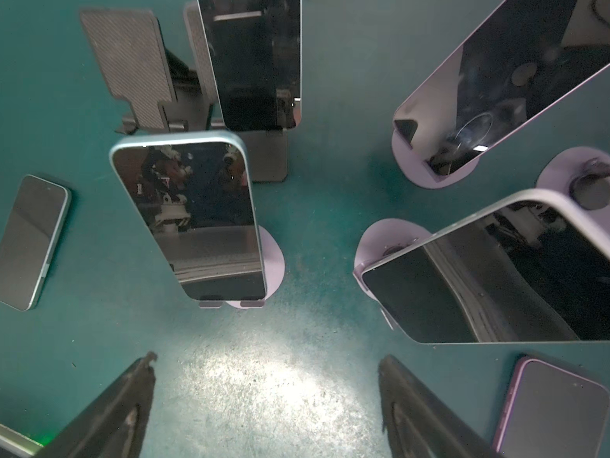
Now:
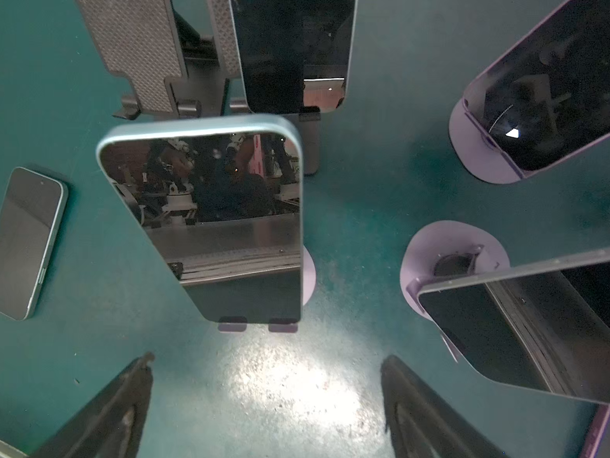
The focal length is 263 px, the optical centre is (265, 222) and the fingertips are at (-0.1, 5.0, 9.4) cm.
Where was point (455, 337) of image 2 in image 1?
[389, 308]
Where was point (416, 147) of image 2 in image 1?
[366, 159]
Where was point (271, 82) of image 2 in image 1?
[244, 106]
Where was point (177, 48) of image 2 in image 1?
[168, 80]
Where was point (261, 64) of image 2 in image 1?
[236, 92]
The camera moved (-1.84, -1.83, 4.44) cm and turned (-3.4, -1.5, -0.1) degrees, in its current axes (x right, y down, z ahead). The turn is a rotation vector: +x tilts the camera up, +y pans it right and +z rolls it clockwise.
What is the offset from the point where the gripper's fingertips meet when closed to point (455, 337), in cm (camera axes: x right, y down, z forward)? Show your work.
Match in image 1: (389, 308)
Lens distortion: small
With the camera's turn undone = (389, 308) rotated by (3.4, 1.5, 0.1) degrees = (395, 292)
Shift in x = 395 - 455 = -60 px
Pixels from centre = 395 - 265 = 130 px
Depth = (focal length * move right - pixels from centre * move ahead) / shift = (263 * (-1.84) - 130 * 4.44) / (-60) = (-483.92 - 577.2) / (-60) = -1061.12 / (-60) = 17.7 cm
Right of the camera: about 12.8 cm
Down from the camera: about 7.3 cm
Offset = (right, down, depth) - fingertips = (12.8, 7.3, 17.7) - (-0.1, 5.0, 9.4) = (12.9, 2.3, 8.3) cm
Is that point where the fingertips would close? no
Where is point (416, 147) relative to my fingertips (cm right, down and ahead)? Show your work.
Match in image 1: (366, 159)
Lens distortion: small
With the camera's turn undone = (366, 159) rotated by (3.4, 1.5, 0.1) degrees = (376, 142)
Shift in x = 376 - 416 = -40 px
Pixels from centre = 376 - 265 = 111 px
Depth = (focal length * move right - pixels from centre * move ahead) / shift = (263 * (-1.84) - 111 * 4.44) / (-40) = (-483.92 - 492.84) / (-40) = -976.76 / (-40) = 24.4 cm
Right of the camera: about 14.0 cm
Down from the camera: about -6.5 cm
Offset = (right, down, depth) - fingertips = (14.0, -6.5, 24.4) - (-0.1, 5.0, 9.4) = (14.1, -11.5, 15.0) cm
Is that point where the fingertips would close? no
